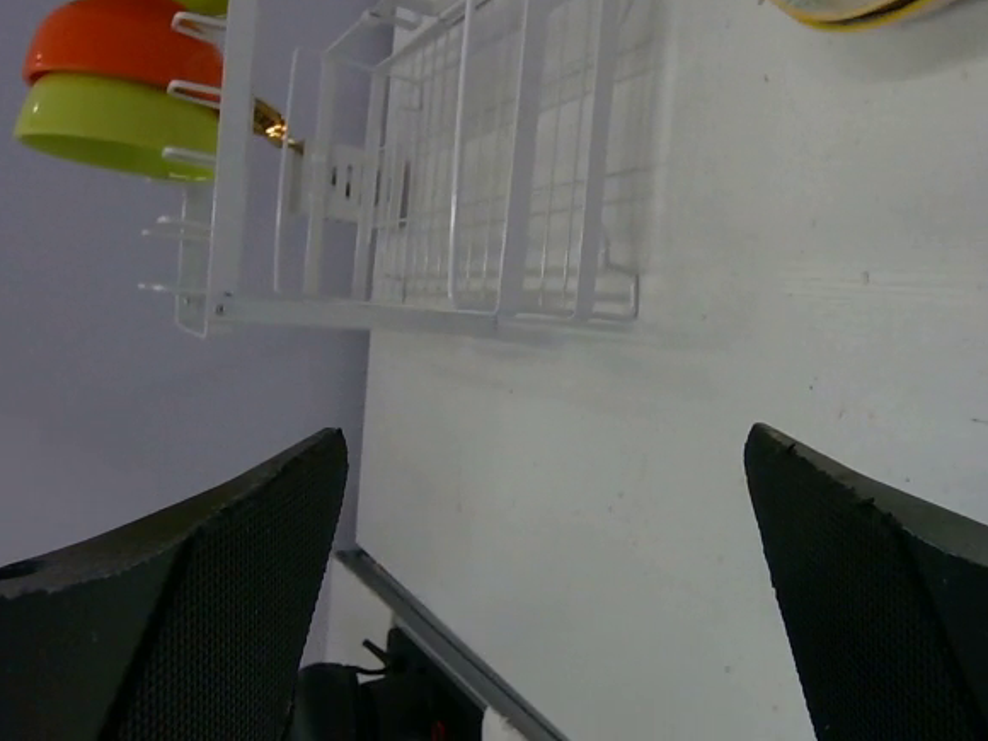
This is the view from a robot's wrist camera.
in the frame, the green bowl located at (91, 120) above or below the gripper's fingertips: Above.
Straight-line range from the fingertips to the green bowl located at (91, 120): 13.3 inches.
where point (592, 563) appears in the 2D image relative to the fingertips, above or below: Below.
